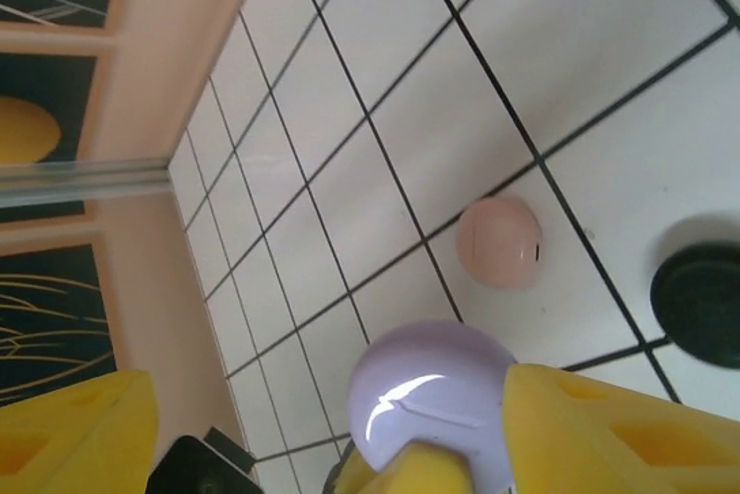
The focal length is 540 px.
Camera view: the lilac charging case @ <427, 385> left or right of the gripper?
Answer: right
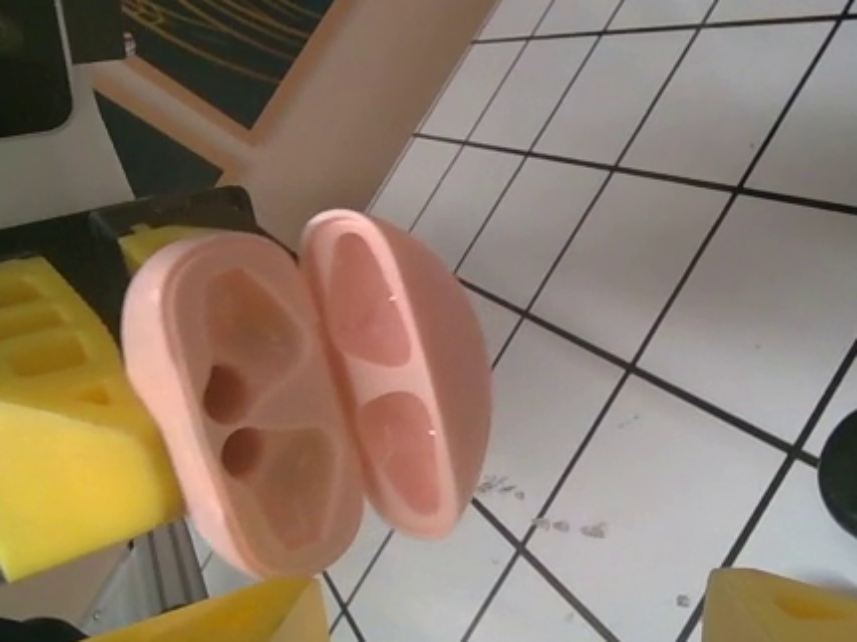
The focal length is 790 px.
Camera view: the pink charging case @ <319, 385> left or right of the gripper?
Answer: left
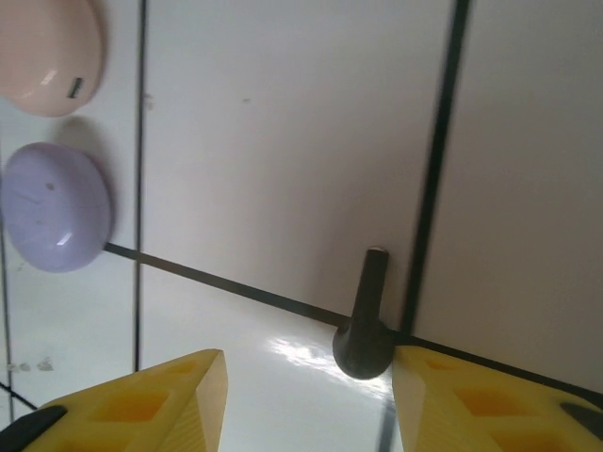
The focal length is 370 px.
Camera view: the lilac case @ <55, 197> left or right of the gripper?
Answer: left
